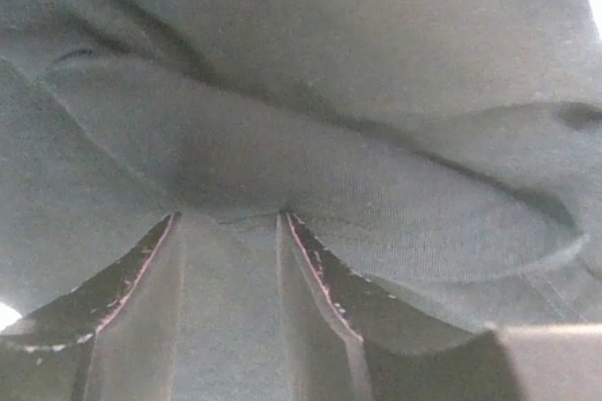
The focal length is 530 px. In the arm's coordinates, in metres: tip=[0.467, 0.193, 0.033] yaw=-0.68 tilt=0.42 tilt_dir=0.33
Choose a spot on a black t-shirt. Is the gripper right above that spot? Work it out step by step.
Black t-shirt: pixel (201, 19)
Spot straight below the gripper: (219, 221)
Gap right in the picture ≈ -0.003 m
Gap up in the picture ≈ 0.059 m
Picture right, in the arm's axes = (cos(yaw), sin(yaw)) = (cos(-0.68), sin(-0.68)) = (0.778, -0.629)
Picture up, in the arm's axes = (-sin(yaw), cos(yaw)) = (0.629, 0.778)
Move = gap right × picture right + gap up × picture up = -0.003 × (0.778, -0.629) + 0.059 × (0.629, 0.778) = (0.035, 0.048) m
Target = tip + move = (0.467, 0.193) + (0.035, 0.048) = (0.502, 0.241) m
Length of the move = √(0.035² + 0.048²) = 0.059 m
Lined up (within 0.02 m)? 0.059 ≥ 0.02, so no
